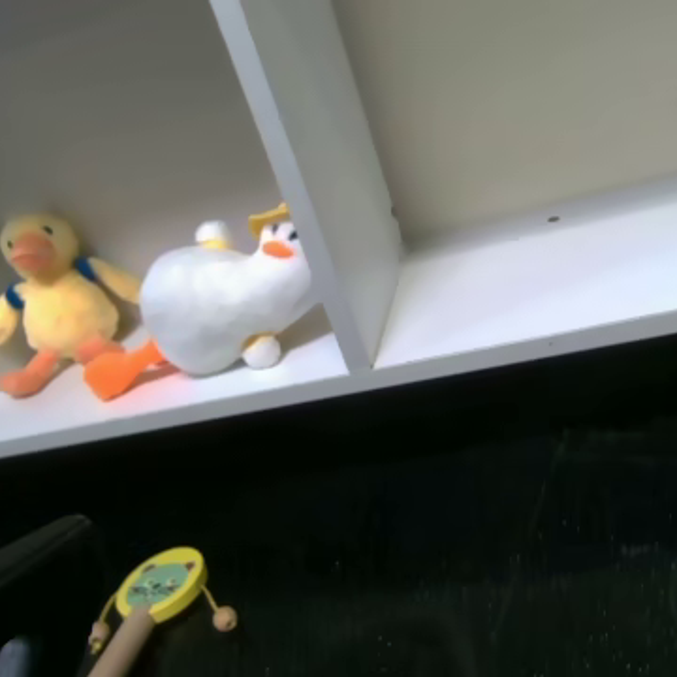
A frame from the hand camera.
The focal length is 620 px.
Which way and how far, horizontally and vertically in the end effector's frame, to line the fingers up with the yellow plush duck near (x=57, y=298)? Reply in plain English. It's 10 inches left and 4 inches down in the gripper's frame.
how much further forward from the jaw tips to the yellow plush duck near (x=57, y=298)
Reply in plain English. 13 inches or so.
